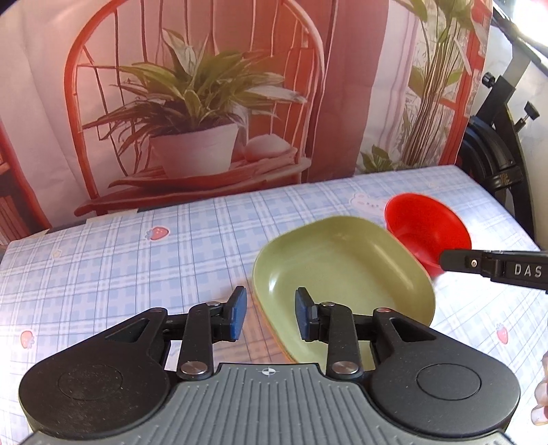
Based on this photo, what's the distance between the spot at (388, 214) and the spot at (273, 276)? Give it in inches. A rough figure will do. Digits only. 5
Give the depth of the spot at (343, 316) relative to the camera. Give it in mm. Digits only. 90
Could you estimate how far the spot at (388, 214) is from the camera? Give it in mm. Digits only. 252
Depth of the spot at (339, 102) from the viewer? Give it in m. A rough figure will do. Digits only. 0.39
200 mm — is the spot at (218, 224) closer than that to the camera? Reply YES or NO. NO.
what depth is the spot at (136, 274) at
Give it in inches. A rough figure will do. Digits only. 10
